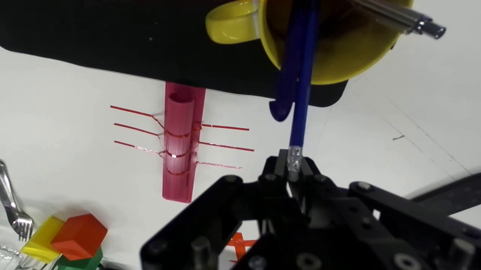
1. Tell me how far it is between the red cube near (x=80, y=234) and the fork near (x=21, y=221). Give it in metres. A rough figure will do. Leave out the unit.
0.14
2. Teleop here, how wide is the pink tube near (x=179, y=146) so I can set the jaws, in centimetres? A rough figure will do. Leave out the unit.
4
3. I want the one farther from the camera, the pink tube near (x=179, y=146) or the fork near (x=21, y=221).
fork
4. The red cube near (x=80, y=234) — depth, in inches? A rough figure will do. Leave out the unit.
16
